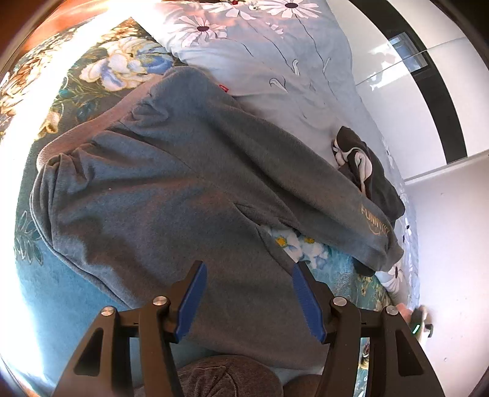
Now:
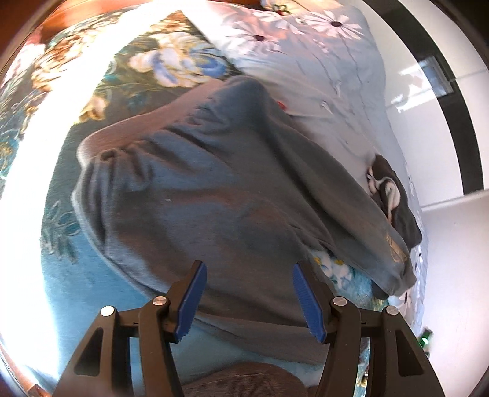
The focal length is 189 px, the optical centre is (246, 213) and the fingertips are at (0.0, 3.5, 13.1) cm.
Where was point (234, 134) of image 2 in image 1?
[174, 123]
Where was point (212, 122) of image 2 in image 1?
[151, 116]
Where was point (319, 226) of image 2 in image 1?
[276, 204]
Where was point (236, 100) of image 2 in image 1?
[173, 90]
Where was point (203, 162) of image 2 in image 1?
[143, 154]
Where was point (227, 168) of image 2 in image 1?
[168, 157]
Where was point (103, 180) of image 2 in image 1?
[49, 183]
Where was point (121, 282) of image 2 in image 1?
[78, 277]
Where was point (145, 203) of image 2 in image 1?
[86, 200]
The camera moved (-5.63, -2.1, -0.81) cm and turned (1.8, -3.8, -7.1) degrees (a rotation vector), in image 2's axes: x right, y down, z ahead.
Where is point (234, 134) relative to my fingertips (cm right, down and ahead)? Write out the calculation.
In image 1: (174, 123)
Lens distortion: too large to triangulate
Depth ≈ 26.5 cm
Right of the camera ≈ -1.8 cm
Down from the camera ≈ -11.8 cm
Offset = (right, down, depth) - fingertips = (-1.8, -11.8, 26.5) - (0.0, 3.5, 13.1) = (-1.8, -15.3, 13.4) cm
Between the fingers? no
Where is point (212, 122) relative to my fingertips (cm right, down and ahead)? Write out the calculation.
In image 1: (151, 116)
Lens distortion: too large to triangulate
Depth ≈ 24.3 cm
Right of the camera ≈ -4.8 cm
Down from the camera ≈ -12.8 cm
Offset = (right, down, depth) - fingertips = (-4.8, -12.8, 24.3) - (0.0, 3.5, 13.1) = (-4.8, -16.3, 11.2) cm
Between the fingers? no
